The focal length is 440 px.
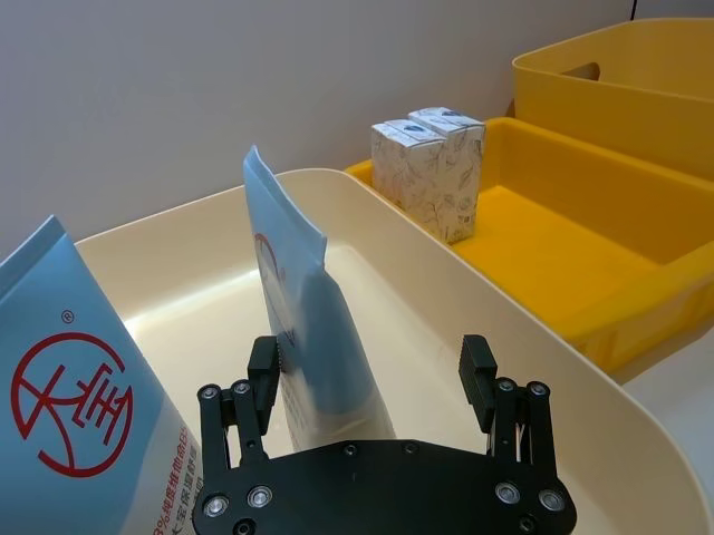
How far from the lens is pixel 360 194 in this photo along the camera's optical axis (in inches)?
13.29

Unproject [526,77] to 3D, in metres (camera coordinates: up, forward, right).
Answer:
(0.168, 0.381, 0.149)

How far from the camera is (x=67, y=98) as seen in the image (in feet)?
0.939

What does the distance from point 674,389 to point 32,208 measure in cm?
42.8

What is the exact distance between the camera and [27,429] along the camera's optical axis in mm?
99

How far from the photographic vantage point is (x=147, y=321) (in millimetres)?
358

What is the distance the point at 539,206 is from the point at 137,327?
36.8cm

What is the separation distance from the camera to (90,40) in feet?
0.908

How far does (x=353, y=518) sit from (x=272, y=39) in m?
0.323

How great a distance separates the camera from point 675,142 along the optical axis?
0.948 feet

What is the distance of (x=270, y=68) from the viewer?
332 mm

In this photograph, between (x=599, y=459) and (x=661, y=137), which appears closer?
(x=599, y=459)

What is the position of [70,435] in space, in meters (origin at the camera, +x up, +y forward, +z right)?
(-0.042, 0.109, -0.072)

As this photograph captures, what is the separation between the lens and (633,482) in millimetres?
168

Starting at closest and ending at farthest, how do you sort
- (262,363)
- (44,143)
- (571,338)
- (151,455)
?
(151,455), (262,363), (571,338), (44,143)

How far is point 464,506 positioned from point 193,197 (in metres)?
0.314

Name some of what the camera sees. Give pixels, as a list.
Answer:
- upright blue tube (301,323)

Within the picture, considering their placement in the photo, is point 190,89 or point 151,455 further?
point 190,89
